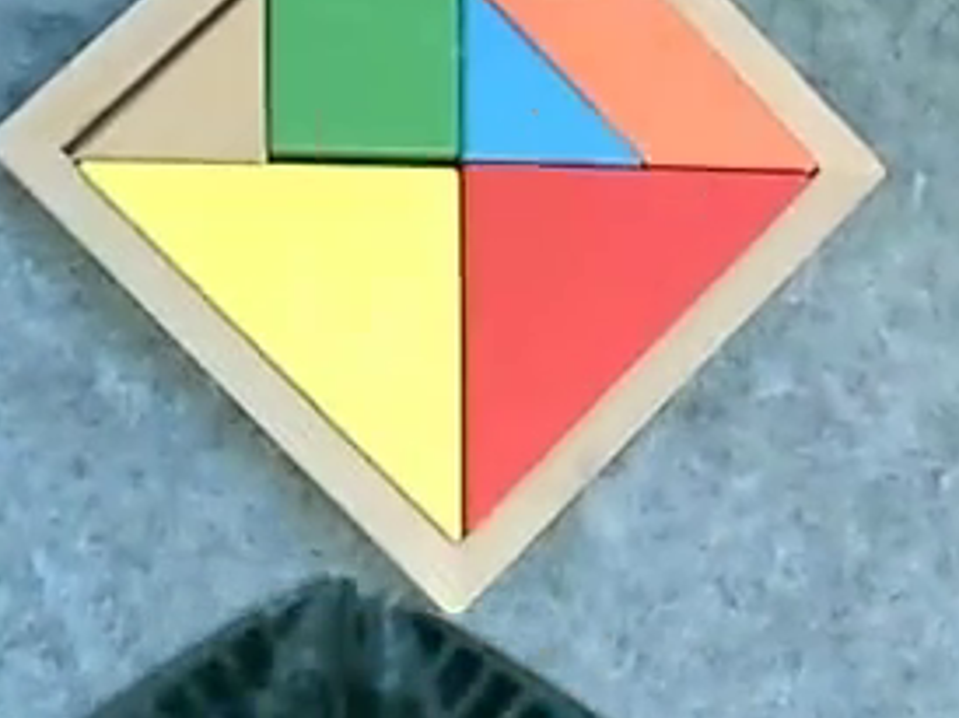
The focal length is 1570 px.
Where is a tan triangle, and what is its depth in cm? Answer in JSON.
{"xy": [190, 113], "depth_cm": 29.0}
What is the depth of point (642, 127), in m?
0.299
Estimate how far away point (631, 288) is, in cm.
29.7
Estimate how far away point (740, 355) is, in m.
0.311
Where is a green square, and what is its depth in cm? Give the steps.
Pixel: (365, 57)
Endpoints: (268, 59), (460, 65)
Apparent size = sqrt((460 - 268)^2 + (65 - 59)^2) = 192 px
Physical size: about 3.5 cm
Depth = focal length * physical size / apparent size = 1570 * 3.5 / 192 = 28.6 cm
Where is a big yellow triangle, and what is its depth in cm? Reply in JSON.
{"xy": [323, 281], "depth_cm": 28.7}
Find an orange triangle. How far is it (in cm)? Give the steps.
Pixel: (666, 85)
Endpoints: (603, 113), (694, 26)
Apparent size = sqrt((694 - 603)^2 + (113 - 26)^2) = 126 px
Physical size: about 2.5 cm
Depth = focal length * physical size / apparent size = 1570 * 2.5 / 126 = 31.2 cm
